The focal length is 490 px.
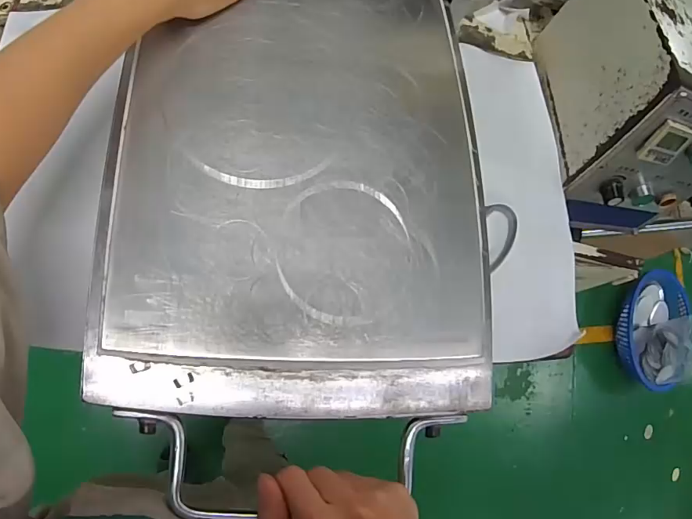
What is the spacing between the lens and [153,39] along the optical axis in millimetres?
292

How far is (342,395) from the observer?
28.3 centimetres

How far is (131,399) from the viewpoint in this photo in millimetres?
250

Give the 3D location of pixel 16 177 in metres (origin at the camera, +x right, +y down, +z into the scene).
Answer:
(-0.154, -0.037, 0.187)

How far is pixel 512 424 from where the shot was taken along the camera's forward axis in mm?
1423

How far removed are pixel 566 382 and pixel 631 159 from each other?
1.30 metres

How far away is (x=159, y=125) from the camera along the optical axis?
282mm

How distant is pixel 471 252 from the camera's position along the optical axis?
322 mm

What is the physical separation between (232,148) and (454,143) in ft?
0.52

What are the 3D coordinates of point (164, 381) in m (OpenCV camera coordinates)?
(-0.101, 0.072, 0.257)

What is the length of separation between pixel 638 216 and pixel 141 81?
0.55 m

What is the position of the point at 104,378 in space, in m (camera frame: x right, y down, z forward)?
(-0.135, 0.072, 0.248)

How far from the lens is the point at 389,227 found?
1.008 ft

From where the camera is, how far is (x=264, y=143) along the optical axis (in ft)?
0.98

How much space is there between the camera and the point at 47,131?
0.20 meters
